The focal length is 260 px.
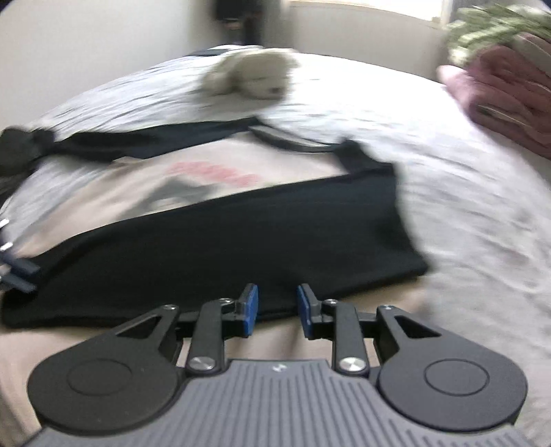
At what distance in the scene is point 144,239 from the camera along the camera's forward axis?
204mm

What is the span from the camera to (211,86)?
533 mm

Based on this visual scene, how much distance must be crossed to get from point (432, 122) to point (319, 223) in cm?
47.8

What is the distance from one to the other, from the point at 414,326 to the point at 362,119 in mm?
457

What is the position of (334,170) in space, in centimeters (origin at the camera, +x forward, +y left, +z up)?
(29.3, -6.8, 6.9)

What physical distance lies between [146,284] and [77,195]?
7.89 inches

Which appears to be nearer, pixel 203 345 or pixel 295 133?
pixel 203 345

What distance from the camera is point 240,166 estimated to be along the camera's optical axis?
0.299 metres

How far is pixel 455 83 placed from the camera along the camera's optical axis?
692 millimetres

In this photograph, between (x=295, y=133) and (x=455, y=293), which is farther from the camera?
(x=295, y=133)

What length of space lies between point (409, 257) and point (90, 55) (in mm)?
2028

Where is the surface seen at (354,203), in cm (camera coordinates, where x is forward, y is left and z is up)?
(24.1, -7.6, 2.5)

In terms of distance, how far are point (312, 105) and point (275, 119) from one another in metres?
0.116

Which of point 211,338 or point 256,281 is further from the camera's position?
point 256,281

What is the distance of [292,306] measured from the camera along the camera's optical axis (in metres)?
0.164

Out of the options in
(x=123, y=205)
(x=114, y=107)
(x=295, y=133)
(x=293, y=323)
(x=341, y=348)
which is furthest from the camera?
(x=114, y=107)

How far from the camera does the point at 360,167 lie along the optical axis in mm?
292

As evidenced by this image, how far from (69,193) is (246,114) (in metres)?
0.333

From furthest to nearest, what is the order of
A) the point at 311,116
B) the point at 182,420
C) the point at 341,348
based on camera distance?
1. the point at 311,116
2. the point at 341,348
3. the point at 182,420

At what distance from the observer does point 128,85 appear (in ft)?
2.560

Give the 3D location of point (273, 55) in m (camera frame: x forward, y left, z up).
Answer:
(0.465, 0.008, 0.377)

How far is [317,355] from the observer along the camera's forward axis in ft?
0.472

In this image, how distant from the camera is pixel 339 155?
0.314m
